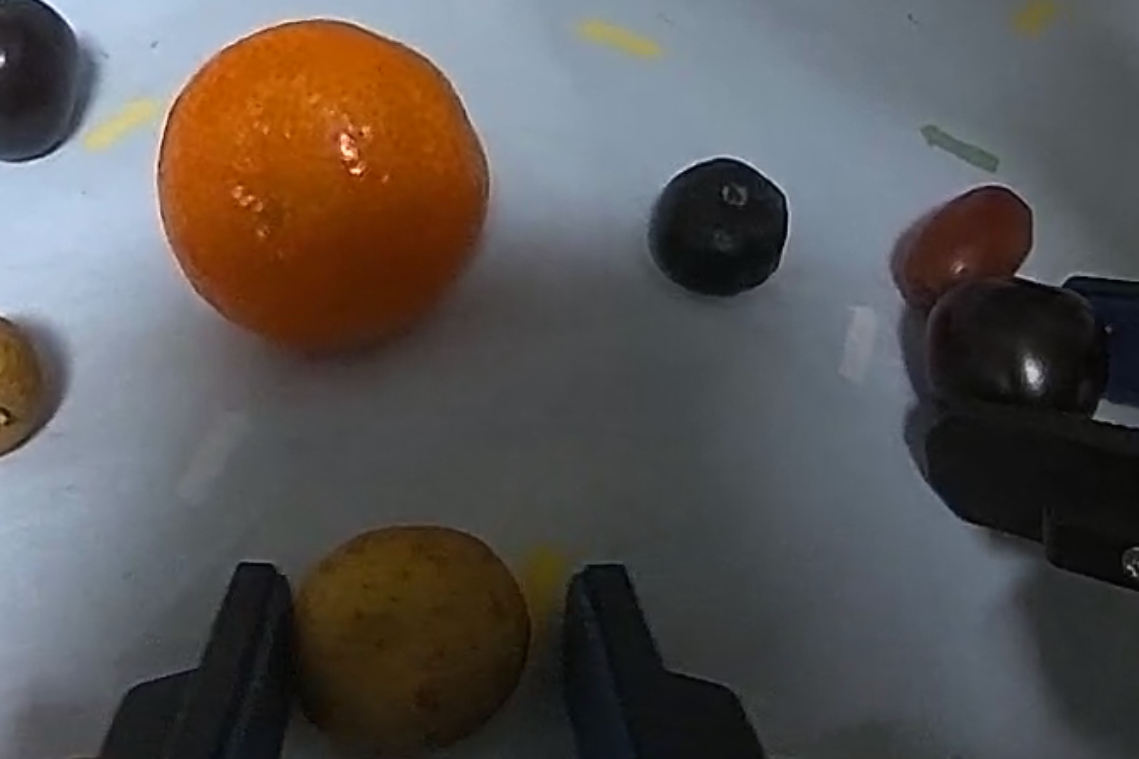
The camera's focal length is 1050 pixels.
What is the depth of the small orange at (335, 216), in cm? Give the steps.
Physical size: about 4.4 cm
Opposite edges: (246, 38), (395, 335)
Size in the image = sqrt((395 - 246)^2 + (335 - 38)^2) = 332 px
Depth = focal length * physical size / size in the image = 1050 * 4.4 / 332 = 13.9 cm
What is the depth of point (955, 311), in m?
0.136
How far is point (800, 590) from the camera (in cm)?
12.7
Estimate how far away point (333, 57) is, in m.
0.131
